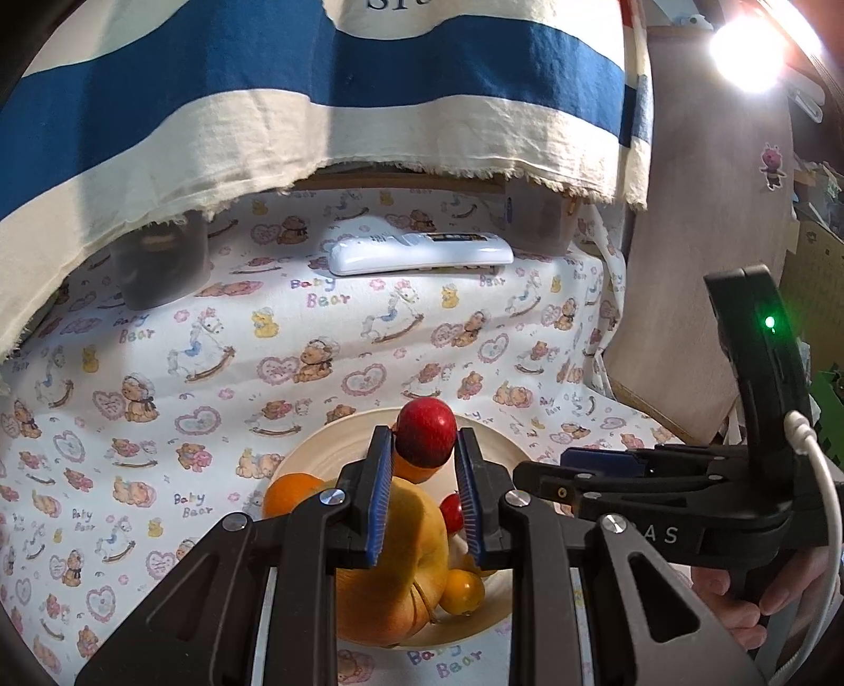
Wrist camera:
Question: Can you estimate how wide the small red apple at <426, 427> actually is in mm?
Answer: 22

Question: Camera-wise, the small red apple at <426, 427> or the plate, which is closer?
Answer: small red apple

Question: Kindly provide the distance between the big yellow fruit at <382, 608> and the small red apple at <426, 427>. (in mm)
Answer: 76

